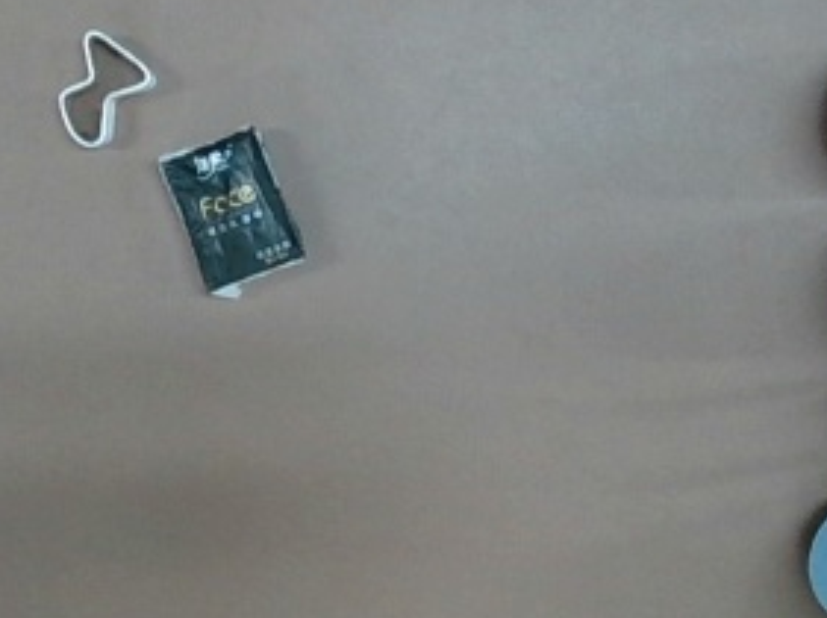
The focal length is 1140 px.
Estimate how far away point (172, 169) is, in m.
0.579
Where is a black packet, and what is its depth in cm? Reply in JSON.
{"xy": [231, 219], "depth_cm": 57.8}
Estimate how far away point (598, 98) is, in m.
0.598
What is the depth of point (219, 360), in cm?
61.3
